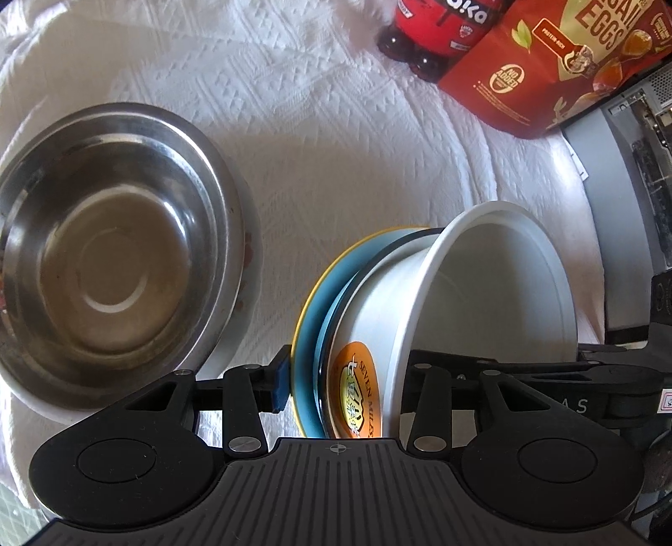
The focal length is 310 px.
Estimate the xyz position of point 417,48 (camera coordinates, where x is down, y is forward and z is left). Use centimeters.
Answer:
(-25.8, 27.9, -9.3)

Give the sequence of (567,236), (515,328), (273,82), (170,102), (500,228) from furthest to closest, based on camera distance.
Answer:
(567,236) → (273,82) → (170,102) → (515,328) → (500,228)

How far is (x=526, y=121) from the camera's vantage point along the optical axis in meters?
0.306

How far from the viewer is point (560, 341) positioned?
138 mm

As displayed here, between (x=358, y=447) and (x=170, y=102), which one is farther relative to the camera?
(x=170, y=102)

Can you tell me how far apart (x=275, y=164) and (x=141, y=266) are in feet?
0.395

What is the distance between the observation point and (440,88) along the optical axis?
314mm

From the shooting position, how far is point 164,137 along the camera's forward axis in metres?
0.142

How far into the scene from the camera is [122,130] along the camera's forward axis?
0.134 metres

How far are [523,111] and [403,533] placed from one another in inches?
16.07

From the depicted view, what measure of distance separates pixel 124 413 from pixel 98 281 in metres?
0.136

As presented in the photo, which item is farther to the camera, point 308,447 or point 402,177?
point 402,177

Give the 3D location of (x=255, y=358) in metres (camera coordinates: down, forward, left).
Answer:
(0.052, 0.188, 0.051)

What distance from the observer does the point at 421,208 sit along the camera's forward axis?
25.9 centimetres

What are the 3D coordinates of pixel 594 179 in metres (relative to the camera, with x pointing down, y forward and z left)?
(-0.140, 0.323, -0.376)

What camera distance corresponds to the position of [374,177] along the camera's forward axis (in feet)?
0.817

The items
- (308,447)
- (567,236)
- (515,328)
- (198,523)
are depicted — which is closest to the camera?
(198,523)

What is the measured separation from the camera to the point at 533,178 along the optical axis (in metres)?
0.338

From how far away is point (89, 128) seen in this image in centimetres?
12.2

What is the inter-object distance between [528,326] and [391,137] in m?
0.201

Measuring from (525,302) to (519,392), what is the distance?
95 millimetres

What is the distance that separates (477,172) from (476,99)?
0.329ft

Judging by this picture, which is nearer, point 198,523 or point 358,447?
point 198,523
